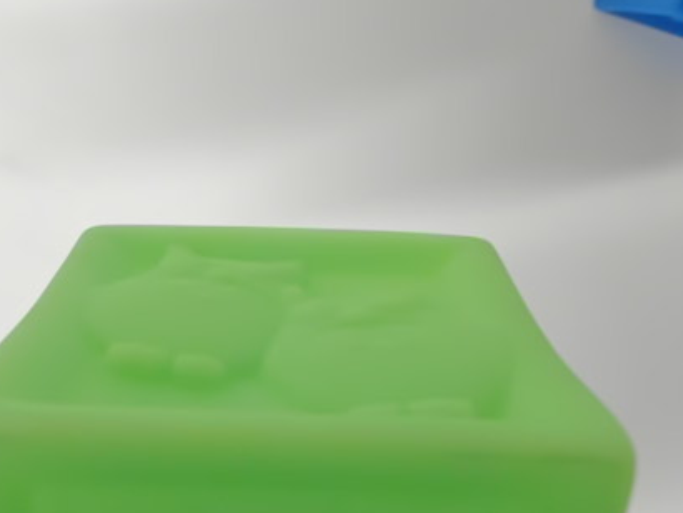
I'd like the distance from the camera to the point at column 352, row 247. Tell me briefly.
Looks like 10.1cm.
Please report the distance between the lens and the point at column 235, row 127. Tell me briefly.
Estimated at 24.7cm.
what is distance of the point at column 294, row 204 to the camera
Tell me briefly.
Roughly 25.5cm from the viewpoint.
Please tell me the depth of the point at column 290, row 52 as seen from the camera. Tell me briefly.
Close to 24.1cm.
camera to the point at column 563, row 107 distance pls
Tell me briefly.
Estimated at 25.0cm.
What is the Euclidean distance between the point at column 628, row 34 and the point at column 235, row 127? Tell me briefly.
Close to 11.5cm.
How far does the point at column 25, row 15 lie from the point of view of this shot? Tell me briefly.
Around 23.4cm.
